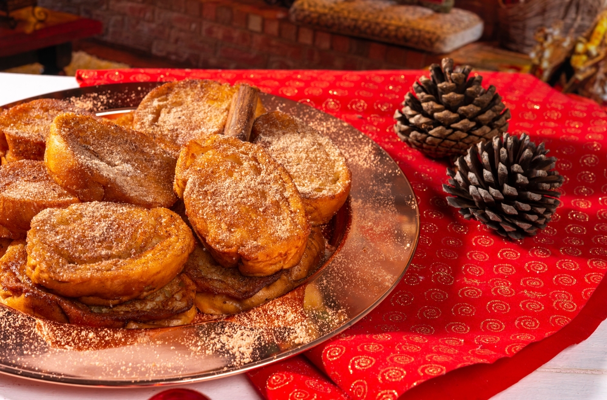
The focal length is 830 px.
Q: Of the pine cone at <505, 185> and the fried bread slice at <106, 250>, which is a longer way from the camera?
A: the pine cone
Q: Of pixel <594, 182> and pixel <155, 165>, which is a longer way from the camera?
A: pixel <594, 182>
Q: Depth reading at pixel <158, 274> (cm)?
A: 43.2 cm
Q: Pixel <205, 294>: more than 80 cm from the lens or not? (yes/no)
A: no
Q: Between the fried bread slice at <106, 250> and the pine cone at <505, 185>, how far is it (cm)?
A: 25.6 cm
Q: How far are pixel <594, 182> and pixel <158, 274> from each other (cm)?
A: 35.7 cm
